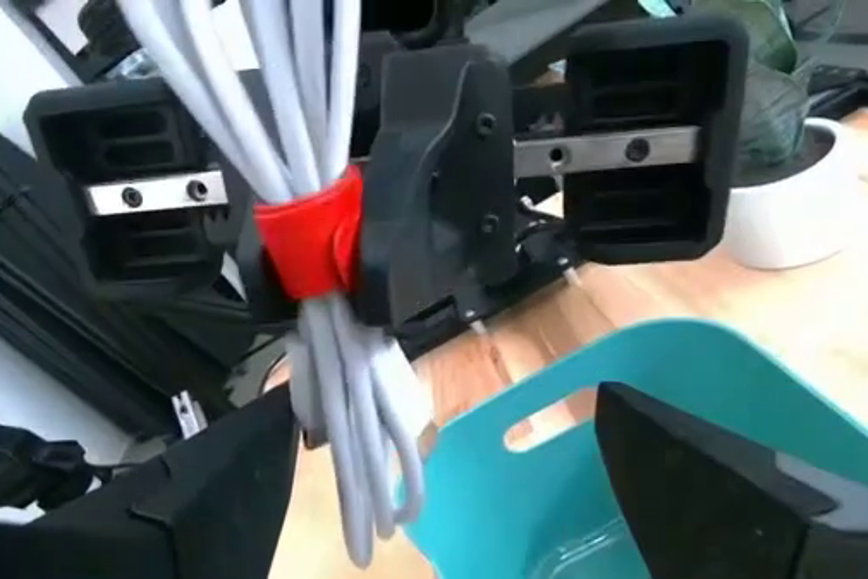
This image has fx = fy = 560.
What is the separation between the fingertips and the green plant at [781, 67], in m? about 0.375 m
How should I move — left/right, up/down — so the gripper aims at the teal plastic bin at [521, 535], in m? 0.061 m right / 0.185 m down
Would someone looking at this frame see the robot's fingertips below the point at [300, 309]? yep
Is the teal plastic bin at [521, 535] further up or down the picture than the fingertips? down
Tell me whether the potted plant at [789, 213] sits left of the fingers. nope
